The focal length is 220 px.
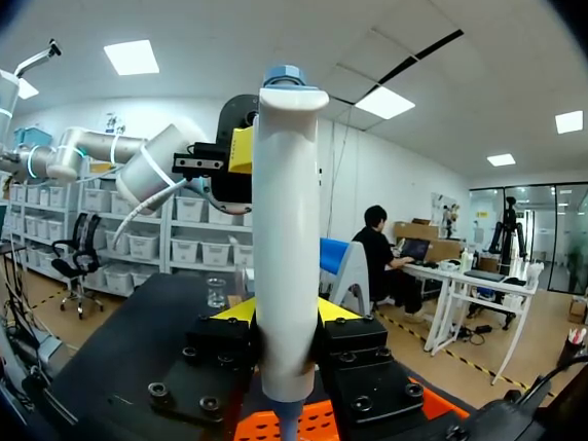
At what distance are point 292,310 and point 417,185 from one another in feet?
14.38

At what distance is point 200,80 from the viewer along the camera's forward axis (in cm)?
204.6

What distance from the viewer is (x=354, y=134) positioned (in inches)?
125.50

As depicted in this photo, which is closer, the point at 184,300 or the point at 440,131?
the point at 184,300

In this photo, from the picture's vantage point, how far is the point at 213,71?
1893 millimetres

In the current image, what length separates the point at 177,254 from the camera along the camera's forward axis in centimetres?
192.2

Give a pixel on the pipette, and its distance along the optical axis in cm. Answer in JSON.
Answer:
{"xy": [286, 227], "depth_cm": 7.2}

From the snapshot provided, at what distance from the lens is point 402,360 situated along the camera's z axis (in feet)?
4.45

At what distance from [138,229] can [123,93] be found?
1994 mm

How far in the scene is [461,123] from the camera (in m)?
2.22

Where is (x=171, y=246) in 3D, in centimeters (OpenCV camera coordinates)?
(-125.2, 26.5, 195.6)

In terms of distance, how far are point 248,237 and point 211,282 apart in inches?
74.08

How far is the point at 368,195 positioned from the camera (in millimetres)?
3254

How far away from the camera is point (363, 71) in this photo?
1.77 meters

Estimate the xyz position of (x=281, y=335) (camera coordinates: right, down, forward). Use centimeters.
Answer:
(-0.5, 4.4, 7.4)

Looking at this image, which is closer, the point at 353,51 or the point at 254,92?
the point at 353,51

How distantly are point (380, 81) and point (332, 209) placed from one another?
182.0 centimetres

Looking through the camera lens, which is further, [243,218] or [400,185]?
[400,185]
